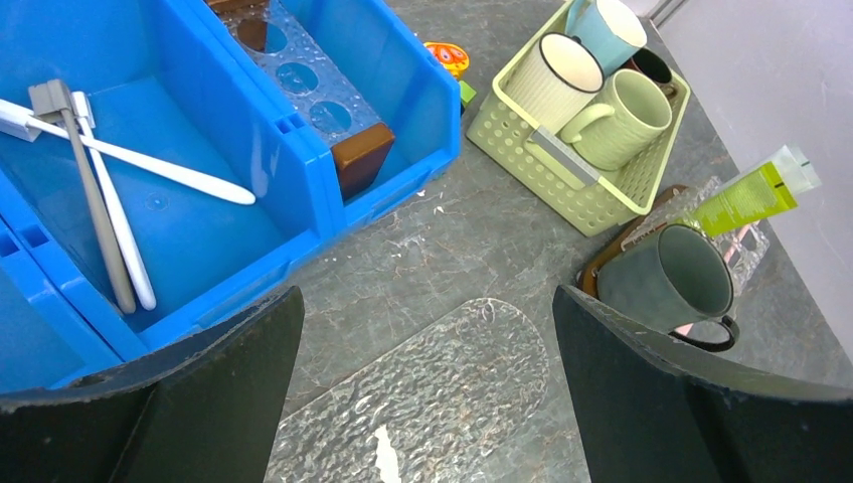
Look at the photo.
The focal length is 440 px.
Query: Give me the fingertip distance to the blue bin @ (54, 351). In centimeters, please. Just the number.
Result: 28
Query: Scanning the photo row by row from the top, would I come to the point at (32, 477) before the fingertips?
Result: no
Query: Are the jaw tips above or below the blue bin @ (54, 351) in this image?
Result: above
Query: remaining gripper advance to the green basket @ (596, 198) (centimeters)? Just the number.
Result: 24
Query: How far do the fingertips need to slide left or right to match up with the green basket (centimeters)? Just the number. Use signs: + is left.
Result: -18
